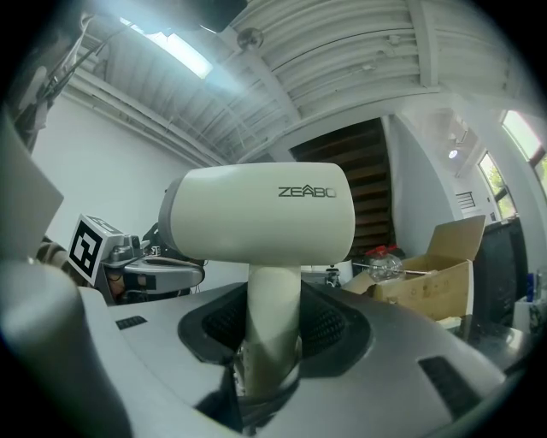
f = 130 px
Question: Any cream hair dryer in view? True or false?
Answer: True.

